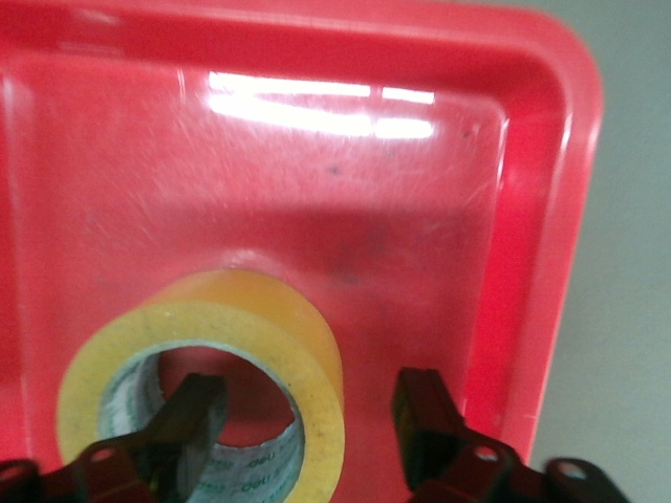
Operator: between the spot at pixel (312, 345) and the spot at pixel (280, 403) which is further from camera
Robot: Probably the spot at pixel (280, 403).
Operator: Which has the lower depth value, the spot at pixel (516, 28) or the spot at pixel (115, 485)?
Robot: It's the spot at pixel (115, 485).
Operator: Estimate the true distance between the spot at pixel (516, 28) and the spot at pixel (280, 403). [meters]
Robot: Estimated: 0.188m.
Operator: Estimate how far from the lens the spot at pixel (301, 265) is. [meters]
Robot: The spot at pixel (301, 265) sits about 0.186m away.
Operator: From this vantage point, how far off is the spot at pixel (578, 49)? [meters]
Robot: Roughly 0.140m.
Operator: How far into the scene is the spot at pixel (126, 300), counting from the camera? [meters]
Robot: Around 0.190m.
Operator: What's the as-the-crow-flies distance from the spot at pixel (312, 345) to the spot at pixel (301, 265)? [meters]
Robot: 0.048m or so.
